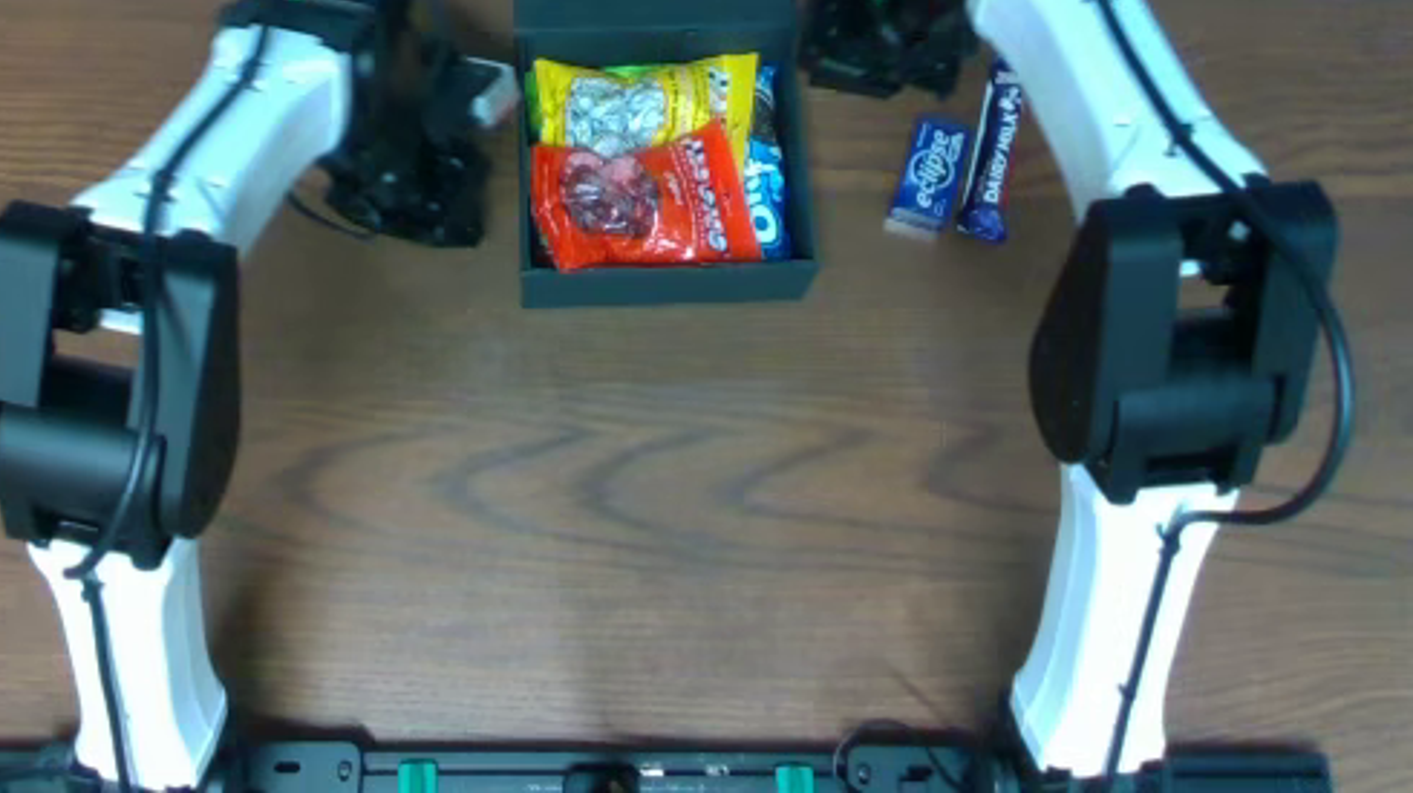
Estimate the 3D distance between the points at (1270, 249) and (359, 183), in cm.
48.2
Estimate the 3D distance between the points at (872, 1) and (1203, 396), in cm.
33.8
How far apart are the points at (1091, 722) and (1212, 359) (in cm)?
21.3
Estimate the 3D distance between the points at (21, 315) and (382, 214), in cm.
34.5
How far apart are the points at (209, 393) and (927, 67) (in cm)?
51.0
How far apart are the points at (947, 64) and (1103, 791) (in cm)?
42.7
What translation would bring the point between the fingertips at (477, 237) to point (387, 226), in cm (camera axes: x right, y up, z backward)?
-5.2, 0.5, 8.1
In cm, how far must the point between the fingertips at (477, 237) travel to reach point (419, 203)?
10.3
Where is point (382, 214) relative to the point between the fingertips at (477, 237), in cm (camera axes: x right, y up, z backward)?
-5.4, 1.2, 8.7
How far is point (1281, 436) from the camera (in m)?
0.55
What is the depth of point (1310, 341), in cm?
52.5
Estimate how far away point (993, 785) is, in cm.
69.9
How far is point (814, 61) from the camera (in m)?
0.81
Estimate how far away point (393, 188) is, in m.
0.80
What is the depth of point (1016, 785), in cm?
69.2
